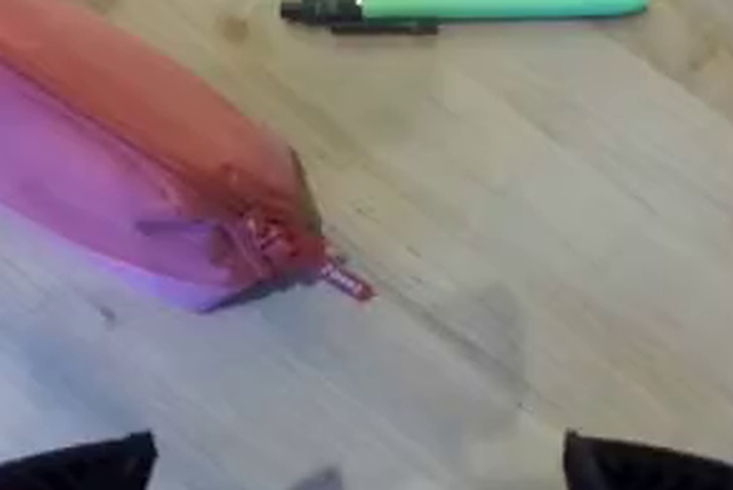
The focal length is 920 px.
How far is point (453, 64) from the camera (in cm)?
37.4
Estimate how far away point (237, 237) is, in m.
0.323
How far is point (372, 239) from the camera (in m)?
0.372
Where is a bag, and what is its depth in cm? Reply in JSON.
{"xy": [28, 121], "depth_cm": 30.7}
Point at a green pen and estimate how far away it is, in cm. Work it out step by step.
Pixel: (468, 8)
Endpoints: (285, 17), (648, 5)
Size in the image = √((648 - 285)² + (17 - 5)²) = 363 px
True size ≈ 14.5 cm
Depth = focal length × true size / size in the image = 920 × 14.5 / 363 = 36.7 cm
